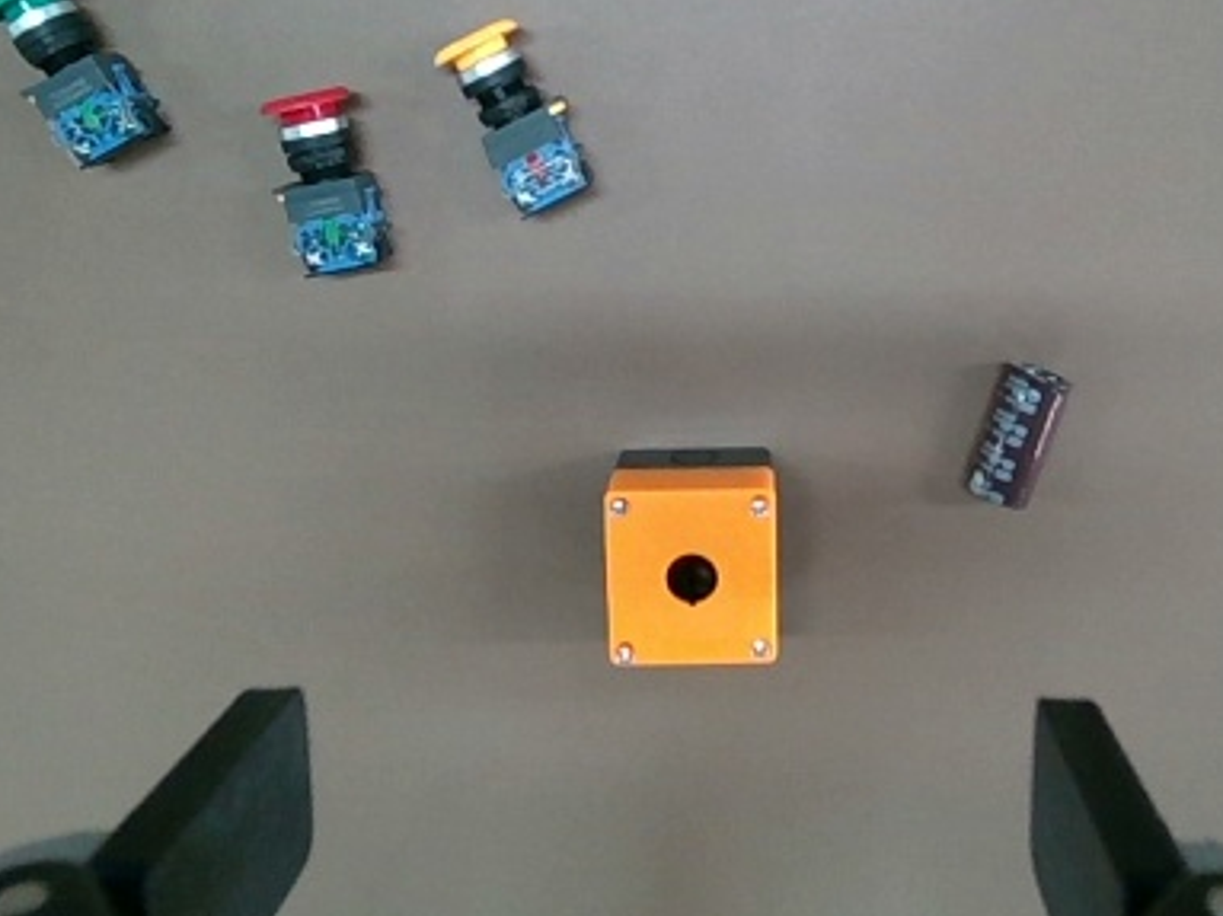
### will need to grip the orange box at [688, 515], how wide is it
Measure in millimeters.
~70 millimeters

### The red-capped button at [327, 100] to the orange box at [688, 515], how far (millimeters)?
~233 millimeters

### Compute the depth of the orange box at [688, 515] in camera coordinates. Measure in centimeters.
~51.9 centimeters

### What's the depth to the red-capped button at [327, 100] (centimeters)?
~52.3 centimeters

